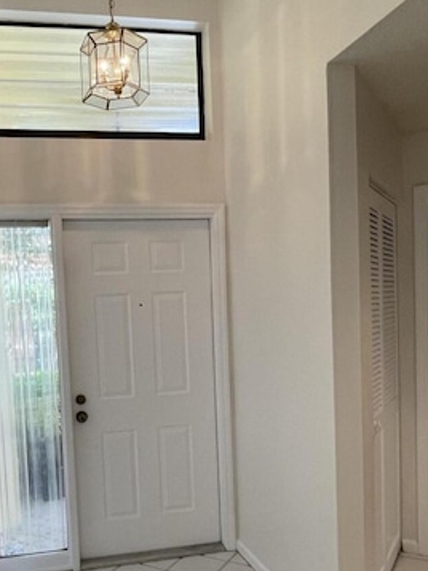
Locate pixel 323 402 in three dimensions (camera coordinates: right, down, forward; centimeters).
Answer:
(44, 51, 233)

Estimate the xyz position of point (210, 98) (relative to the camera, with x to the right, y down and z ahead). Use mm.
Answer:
(-58, -1039, 3277)

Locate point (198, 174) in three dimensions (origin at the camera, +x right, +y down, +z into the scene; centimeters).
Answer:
(-12, -61, 326)

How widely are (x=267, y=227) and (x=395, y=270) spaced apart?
81 cm

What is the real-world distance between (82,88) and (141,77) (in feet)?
1.13

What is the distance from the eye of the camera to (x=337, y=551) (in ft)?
7.30

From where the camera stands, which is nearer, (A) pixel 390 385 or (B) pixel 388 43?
(B) pixel 388 43

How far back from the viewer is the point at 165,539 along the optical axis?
3.13 m

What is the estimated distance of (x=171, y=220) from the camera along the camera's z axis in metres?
3.23

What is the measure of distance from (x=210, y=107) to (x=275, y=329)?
4.54ft

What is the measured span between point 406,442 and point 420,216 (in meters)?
1.28

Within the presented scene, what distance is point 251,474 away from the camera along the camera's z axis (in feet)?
9.94

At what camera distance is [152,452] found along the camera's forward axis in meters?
3.14

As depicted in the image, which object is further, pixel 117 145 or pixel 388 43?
pixel 117 145

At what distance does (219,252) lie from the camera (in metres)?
3.25

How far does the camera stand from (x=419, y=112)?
2.99 metres

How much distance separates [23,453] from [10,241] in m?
1.21

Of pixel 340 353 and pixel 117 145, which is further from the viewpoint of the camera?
pixel 117 145

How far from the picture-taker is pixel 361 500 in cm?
229

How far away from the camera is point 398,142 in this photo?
10.7 feet

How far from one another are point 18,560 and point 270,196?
2.41 metres
